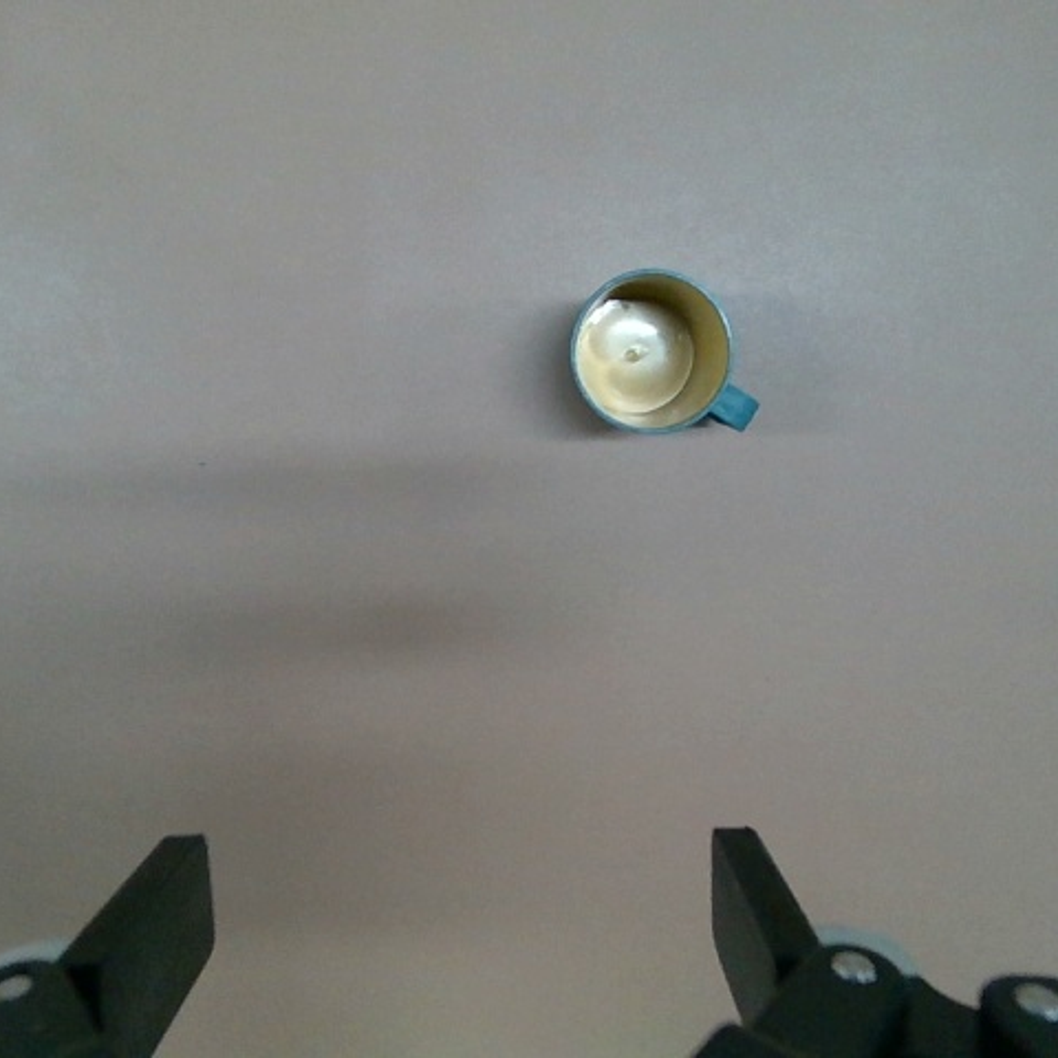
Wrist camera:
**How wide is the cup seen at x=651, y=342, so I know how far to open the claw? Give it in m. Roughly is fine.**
Probably around 0.09 m.

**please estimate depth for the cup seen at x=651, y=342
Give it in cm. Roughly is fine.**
I'd say 52 cm.

